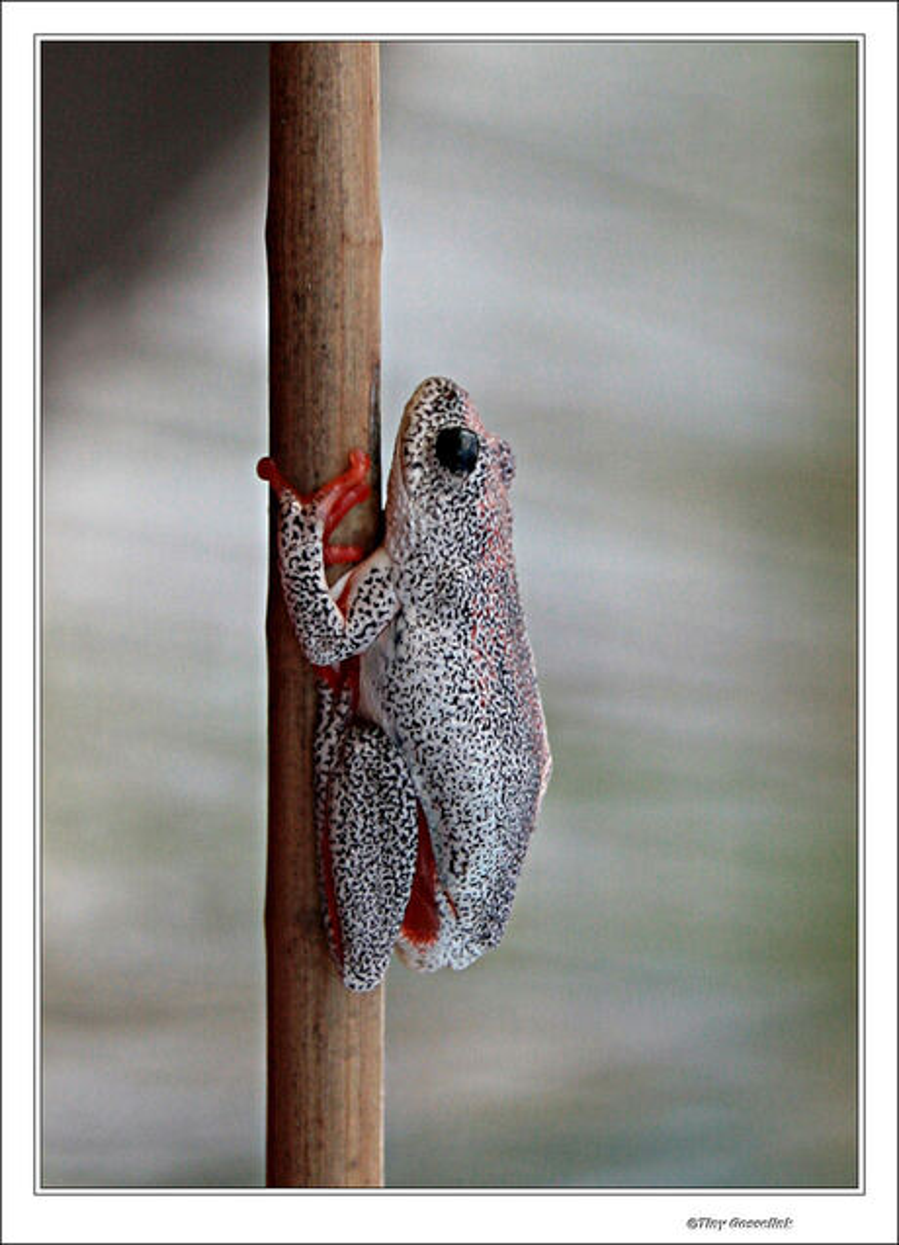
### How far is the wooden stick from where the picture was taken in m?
0.125 m

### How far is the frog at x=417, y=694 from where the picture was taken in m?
0.125 m

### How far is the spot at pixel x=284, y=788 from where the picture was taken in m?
0.128 m

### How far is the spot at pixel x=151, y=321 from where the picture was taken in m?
0.168 m

